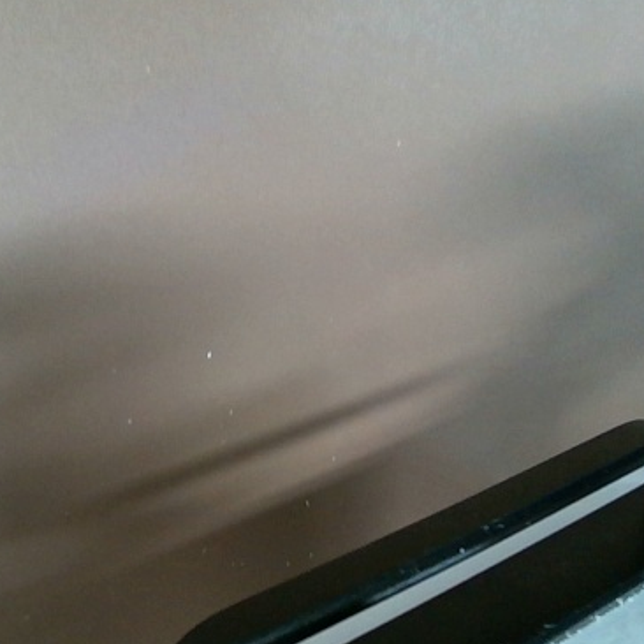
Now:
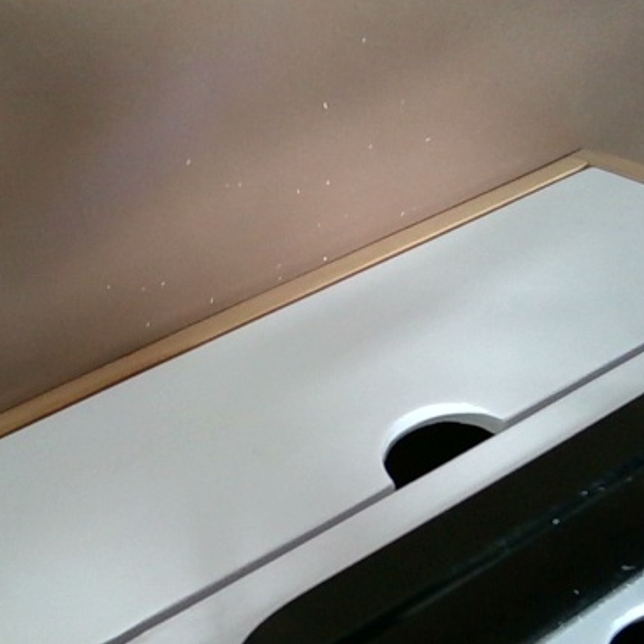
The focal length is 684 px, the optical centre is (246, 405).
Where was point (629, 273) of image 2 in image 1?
hidden
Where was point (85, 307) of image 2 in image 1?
out of view
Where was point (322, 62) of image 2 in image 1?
[303, 475]
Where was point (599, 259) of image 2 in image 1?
hidden
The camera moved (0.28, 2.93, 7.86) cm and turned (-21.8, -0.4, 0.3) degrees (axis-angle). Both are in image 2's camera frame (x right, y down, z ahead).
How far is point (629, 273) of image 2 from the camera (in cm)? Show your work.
Same point in image 1: hidden, so can't triangulate
Depth by eye ≈ 25.8 cm
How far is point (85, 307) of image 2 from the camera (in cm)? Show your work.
Same point in image 1: out of view, so can't triangulate
Depth by eye ≈ 24.5 cm
